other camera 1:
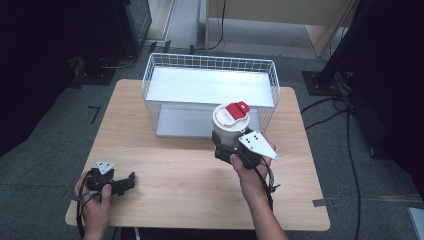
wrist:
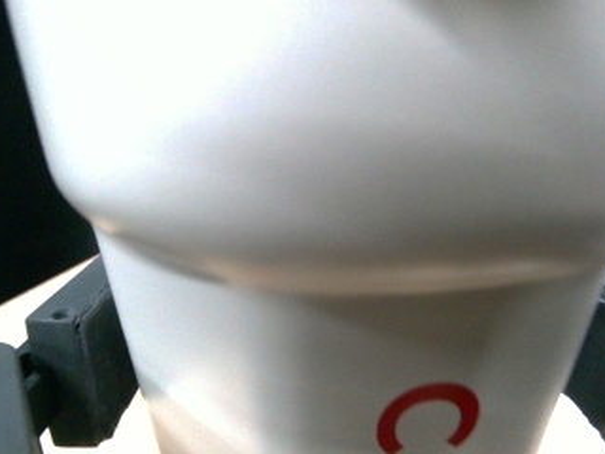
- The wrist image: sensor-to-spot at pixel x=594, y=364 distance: 7.4 cm
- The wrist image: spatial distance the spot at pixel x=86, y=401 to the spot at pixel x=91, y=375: 0.5 cm
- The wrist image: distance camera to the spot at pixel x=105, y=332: 7.1 cm
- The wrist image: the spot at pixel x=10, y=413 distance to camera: 5.3 cm
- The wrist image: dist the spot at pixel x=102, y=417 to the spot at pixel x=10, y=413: 2.1 cm
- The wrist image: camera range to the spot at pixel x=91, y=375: 6.9 cm
